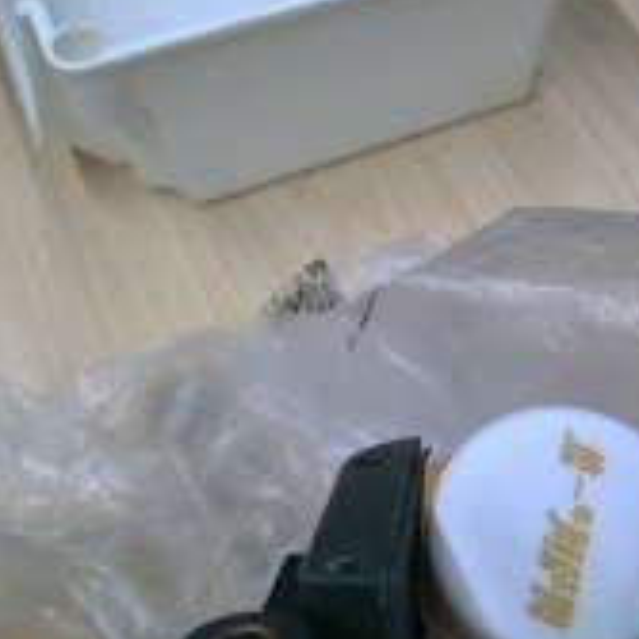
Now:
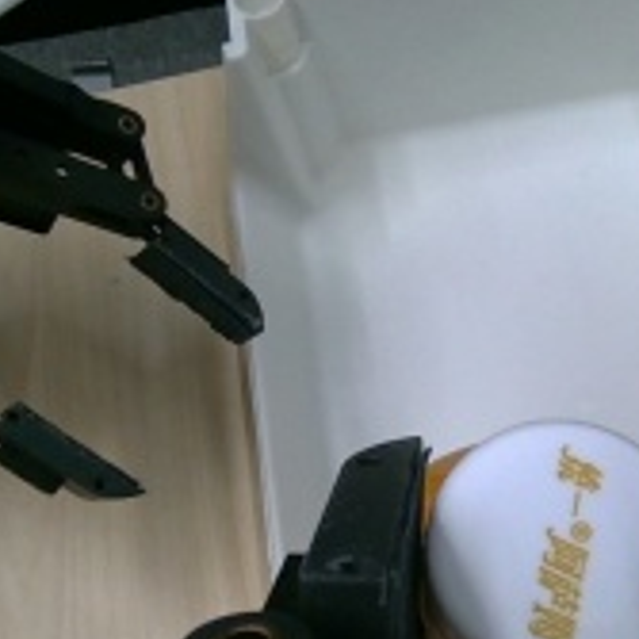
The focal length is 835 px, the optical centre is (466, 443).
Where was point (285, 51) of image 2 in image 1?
out of view
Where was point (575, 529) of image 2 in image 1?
moved
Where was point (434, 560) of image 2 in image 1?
on the gripper
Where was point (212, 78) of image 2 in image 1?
out of view
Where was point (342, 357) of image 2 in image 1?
out of view
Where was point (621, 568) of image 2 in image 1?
moved
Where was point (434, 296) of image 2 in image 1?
out of view
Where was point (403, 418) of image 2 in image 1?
out of view
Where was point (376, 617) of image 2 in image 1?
on the gripper
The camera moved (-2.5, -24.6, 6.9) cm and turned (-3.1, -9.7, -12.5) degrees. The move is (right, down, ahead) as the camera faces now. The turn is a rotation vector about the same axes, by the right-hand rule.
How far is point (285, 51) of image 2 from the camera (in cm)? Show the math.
Same point in image 1: out of view, so can't triangulate
Depth ≈ 29.0 cm
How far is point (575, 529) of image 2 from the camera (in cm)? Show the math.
Same point in image 1: it moved, so can't triangulate
Depth ≈ 8.6 cm
